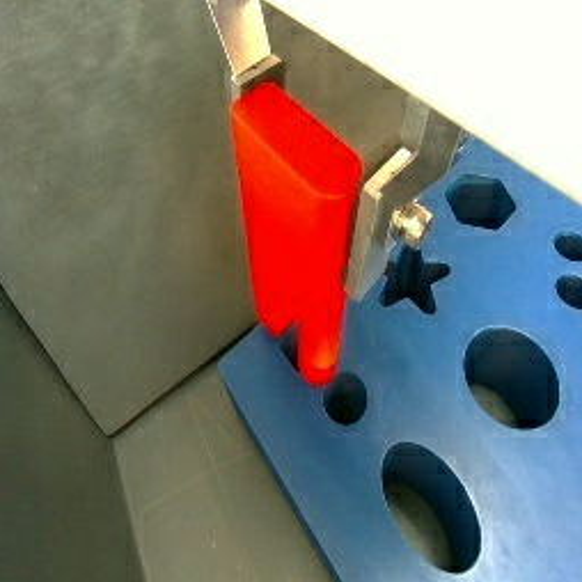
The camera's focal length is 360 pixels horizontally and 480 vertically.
Input: what depth is the surface at (475,264) at
Output: 213 mm.
Input: what depth is the surface at (473,260) at
Output: 215 mm.
Input: what depth is the surface at (390,399) at
Output: 180 mm.
Input: what depth is the surface at (402,101) at
Output: 297 mm.
